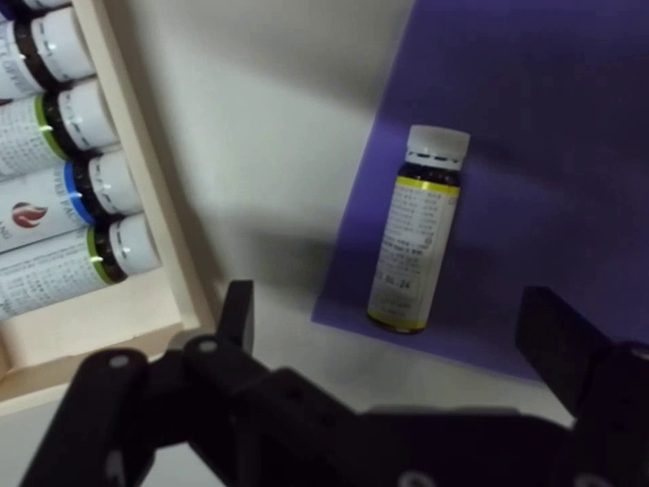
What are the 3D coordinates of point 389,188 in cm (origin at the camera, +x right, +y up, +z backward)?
(2.6, 2.3, -20.5)

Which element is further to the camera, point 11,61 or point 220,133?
point 220,133

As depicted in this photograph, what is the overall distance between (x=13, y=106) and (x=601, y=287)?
0.804 feet

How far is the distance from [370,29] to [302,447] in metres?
0.161

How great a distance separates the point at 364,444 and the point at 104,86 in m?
0.140

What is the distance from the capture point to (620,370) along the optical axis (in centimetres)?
10.7

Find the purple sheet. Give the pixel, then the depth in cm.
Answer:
(571, 169), 21.4 cm

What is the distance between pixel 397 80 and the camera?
0.645ft

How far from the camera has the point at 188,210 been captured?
197mm

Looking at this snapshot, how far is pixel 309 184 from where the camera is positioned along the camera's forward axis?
20.1 cm

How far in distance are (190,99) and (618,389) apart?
0.163m

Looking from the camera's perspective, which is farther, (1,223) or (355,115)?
(355,115)

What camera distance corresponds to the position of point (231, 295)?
141mm

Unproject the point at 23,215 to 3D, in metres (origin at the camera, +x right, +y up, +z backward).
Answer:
(-0.103, 0.010, -0.164)

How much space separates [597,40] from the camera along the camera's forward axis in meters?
0.203

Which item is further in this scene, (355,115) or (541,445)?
(355,115)

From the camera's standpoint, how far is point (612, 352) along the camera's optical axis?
4.74 inches

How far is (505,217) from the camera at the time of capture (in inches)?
8.47
